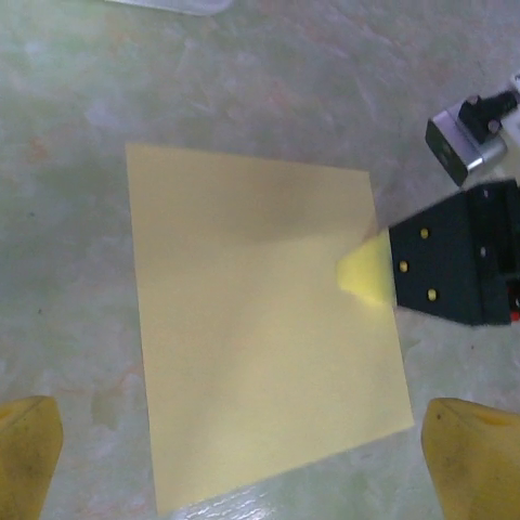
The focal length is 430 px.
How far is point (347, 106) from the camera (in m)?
0.35
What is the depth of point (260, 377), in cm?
25.4
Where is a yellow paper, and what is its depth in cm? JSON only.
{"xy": [275, 374], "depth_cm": 26.0}
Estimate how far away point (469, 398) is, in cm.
34.9
